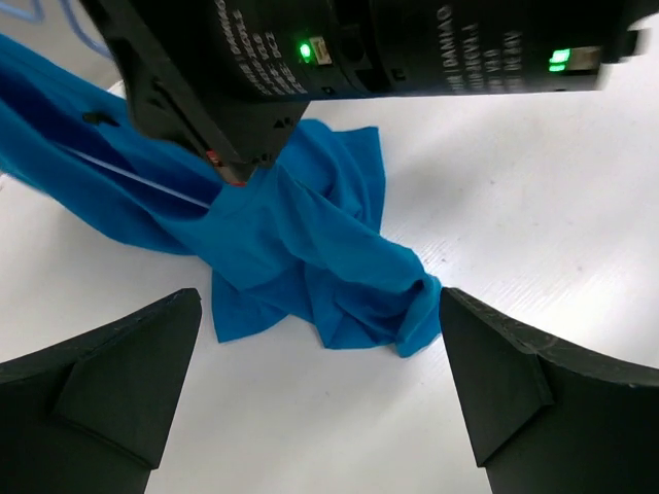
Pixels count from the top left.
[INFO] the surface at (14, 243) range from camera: 0.486 m
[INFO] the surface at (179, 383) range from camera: 0.133 m
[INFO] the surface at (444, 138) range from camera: 0.464 m
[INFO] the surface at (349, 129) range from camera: 0.483 m
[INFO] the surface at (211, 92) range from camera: 0.118 m
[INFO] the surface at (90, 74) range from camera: 0.562 m
